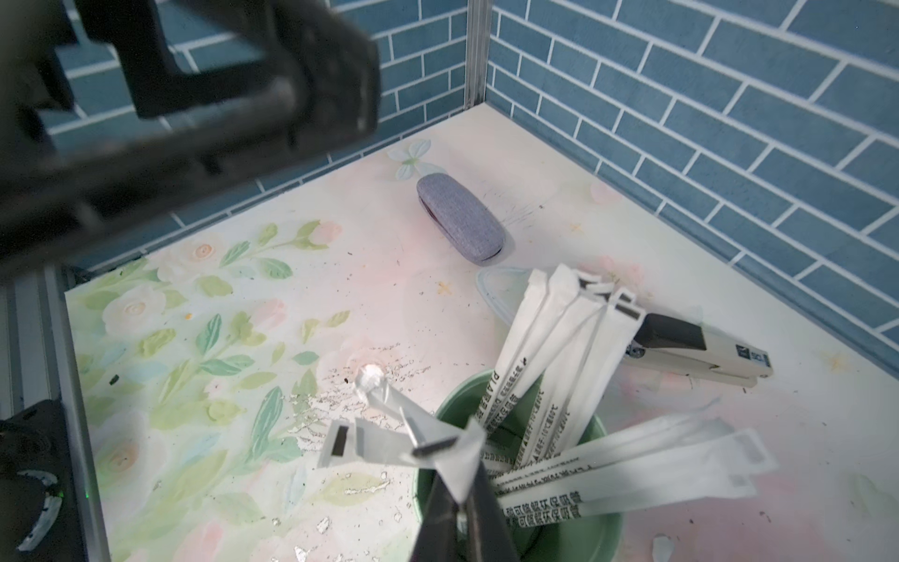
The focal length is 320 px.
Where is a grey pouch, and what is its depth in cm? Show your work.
Position in the image: (472, 229)
Edge pixels: (441, 231), (478, 199)
Size in pixels = √((478 - 441)² + (231 - 199)²) = 49 px
Physical size ≈ 6.5 cm
Depth = focal length · physical size / size in pixels = 320 · 6.5 / 49 = 42.4 cm
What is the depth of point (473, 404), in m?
0.20
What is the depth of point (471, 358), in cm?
35.7
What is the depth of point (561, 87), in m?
0.54
